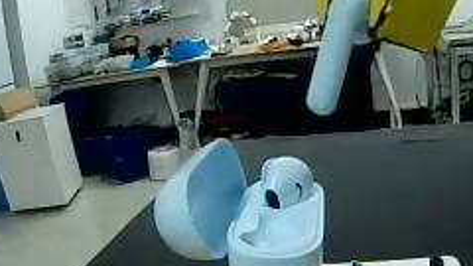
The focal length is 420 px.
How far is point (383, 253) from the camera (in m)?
0.331
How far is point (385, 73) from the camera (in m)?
2.734
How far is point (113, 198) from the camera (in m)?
2.467
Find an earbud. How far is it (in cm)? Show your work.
Position in the image: (286, 176)
Edge pixels: (262, 186), (312, 176)
Span in the image = sqrt((312 - 262)^2 + (186 - 176)^2) = 51 px
Physical span ≈ 1.4 cm
Depth = focal length * physical span / span in the image = 420 * 1.4 / 51 = 11.5 cm
